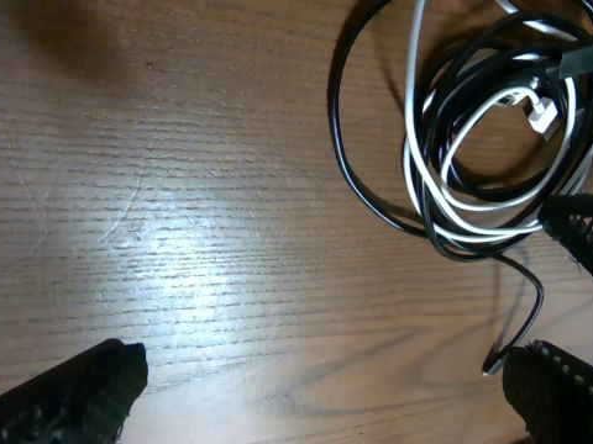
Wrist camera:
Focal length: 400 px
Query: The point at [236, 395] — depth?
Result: Approximately 22.8 centimetres
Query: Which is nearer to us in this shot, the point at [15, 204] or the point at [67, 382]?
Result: The point at [67, 382]
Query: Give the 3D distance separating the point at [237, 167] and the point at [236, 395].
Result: Approximately 13.5 centimetres
